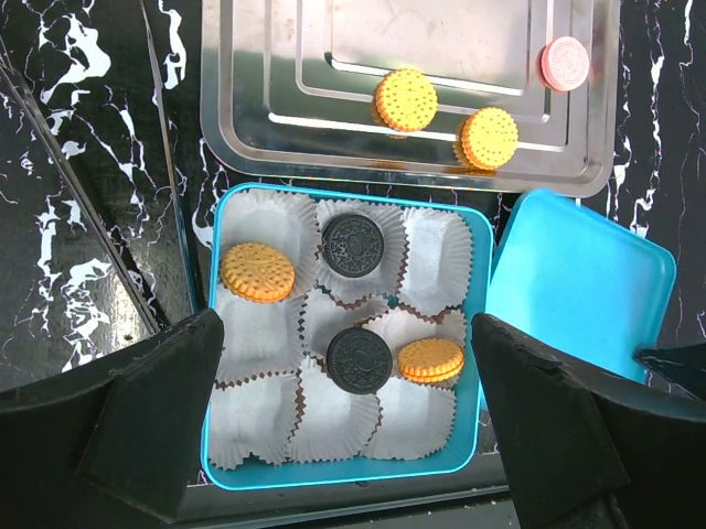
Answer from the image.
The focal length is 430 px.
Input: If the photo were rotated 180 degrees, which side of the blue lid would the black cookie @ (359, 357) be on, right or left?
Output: Right
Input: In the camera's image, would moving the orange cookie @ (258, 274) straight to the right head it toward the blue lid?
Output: Yes
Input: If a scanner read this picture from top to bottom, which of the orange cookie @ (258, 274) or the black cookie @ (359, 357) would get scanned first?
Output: The orange cookie
